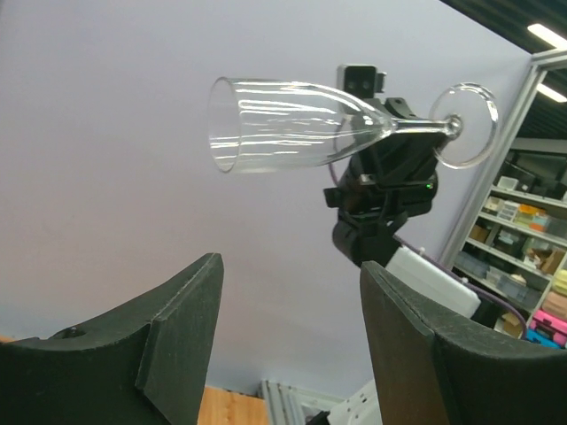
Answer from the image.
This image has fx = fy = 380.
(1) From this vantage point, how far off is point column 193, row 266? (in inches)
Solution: 5 in
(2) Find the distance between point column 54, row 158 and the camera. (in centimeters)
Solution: 73 cm
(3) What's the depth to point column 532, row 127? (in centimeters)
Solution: 460 cm
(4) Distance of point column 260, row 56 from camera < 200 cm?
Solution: Yes
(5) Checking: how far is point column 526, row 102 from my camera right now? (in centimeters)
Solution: 83 cm
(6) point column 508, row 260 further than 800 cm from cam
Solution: No
